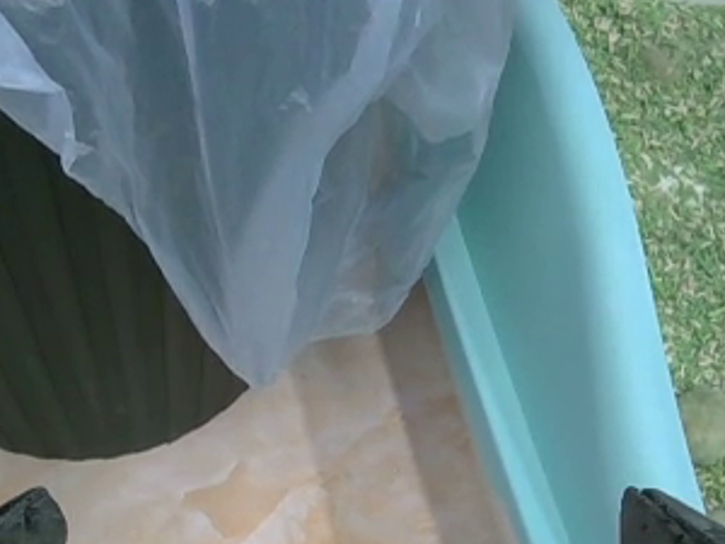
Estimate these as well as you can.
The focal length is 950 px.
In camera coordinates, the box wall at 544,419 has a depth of 29.5 cm.
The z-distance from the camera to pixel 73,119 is 15.0 cm.
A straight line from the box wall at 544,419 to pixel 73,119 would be 19.1 cm long.
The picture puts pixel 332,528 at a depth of 37.8 cm.
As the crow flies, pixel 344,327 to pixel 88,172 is 17.2 cm.
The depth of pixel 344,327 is 32.0 cm.
